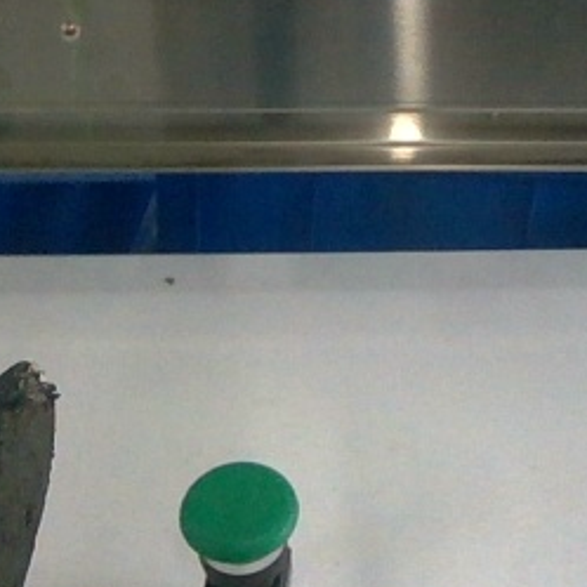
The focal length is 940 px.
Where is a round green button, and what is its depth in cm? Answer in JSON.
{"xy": [236, 517], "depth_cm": 29.4}
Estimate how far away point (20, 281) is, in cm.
51.5
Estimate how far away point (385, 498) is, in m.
0.40
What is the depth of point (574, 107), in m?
0.46
